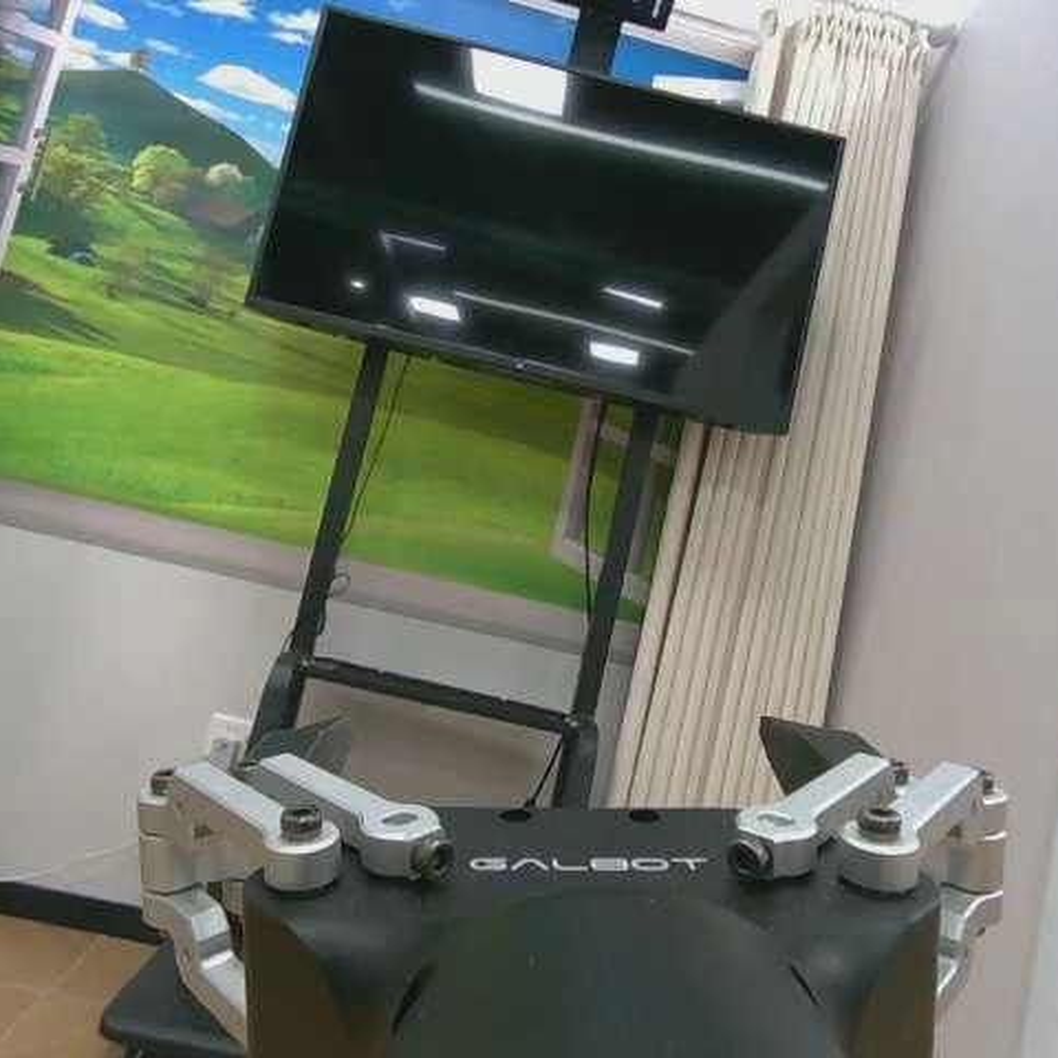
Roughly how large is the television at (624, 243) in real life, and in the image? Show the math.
Real size ≈ 93.9 cm
Endpoints: (286, 159), (814, 291)
Size in the image = √((814 - 286)² + (291 - 159)²) = 544 px
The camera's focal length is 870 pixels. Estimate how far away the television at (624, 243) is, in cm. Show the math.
Distance from the camera = focal length × real size / size in the image = 870 × 93.9 / 544 = 150.2 cm
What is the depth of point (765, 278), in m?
1.507
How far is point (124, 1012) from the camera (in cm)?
117.3
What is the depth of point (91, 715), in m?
1.596
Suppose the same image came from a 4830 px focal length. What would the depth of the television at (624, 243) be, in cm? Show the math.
Distance from the camera = focal length × real size / size in the image = 4830 × 93.9 / 544 = 833.7 cm
